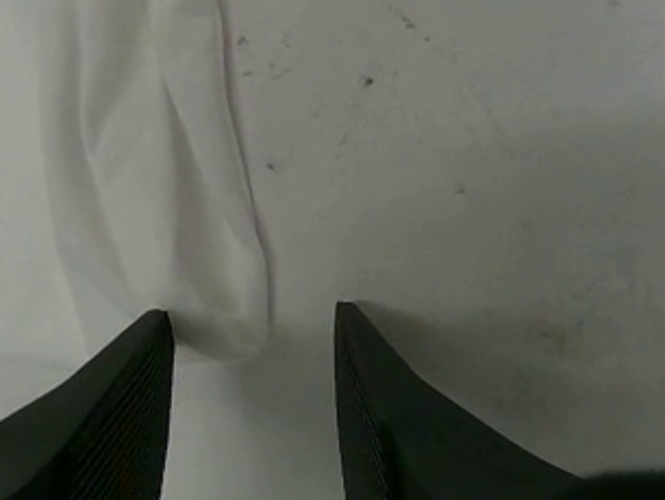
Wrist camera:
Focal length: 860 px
The depth of point (x=361, y=81) is 144 mm.
Weighing point (x=9, y=105) against point (x=129, y=498) for camera distance, the nearer is point (x=129, y=498).
Point (x=427, y=488) appears at a camera distance of 75 mm.
The camera is separated from point (x=592, y=107) by 126 mm.
Between point (x=72, y=361) and point (x=27, y=490), the greater distance from the camera belongs to point (x=72, y=361).
A string stretched from point (x=361, y=81) to point (x=427, y=488) would measure 84 mm.
